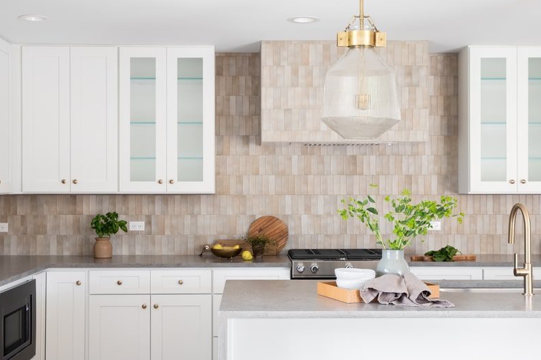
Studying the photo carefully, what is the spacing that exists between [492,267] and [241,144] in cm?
207

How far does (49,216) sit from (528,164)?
3628 mm

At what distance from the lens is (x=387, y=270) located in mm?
2828

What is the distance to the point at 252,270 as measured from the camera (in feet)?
14.8

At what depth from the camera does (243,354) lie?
8.86ft

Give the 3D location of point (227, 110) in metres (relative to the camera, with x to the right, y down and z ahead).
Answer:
(-0.33, -0.54, 5.06)

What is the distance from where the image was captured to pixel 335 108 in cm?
259

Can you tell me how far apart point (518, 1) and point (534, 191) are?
1.59 meters

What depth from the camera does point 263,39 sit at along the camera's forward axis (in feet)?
15.1

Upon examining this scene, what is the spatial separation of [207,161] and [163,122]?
0.43 m

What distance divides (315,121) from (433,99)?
3.56 ft

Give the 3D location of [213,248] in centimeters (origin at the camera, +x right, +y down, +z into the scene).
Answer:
(-42, 50, 474)

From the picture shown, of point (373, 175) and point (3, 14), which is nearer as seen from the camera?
point (3, 14)

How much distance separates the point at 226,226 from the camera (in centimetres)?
506

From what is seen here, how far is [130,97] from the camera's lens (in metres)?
4.73

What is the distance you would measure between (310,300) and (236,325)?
0.32m

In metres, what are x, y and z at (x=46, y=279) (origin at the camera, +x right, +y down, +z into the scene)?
(-1.54, 0.68, 4.46)

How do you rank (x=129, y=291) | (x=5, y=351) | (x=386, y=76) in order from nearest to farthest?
(x=386, y=76) < (x=5, y=351) < (x=129, y=291)

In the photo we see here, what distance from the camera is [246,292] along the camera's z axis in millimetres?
2914

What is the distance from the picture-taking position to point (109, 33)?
14.5 feet

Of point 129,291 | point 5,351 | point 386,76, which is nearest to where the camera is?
point 386,76

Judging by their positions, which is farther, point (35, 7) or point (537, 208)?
point (537, 208)

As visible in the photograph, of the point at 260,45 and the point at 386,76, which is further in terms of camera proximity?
the point at 260,45
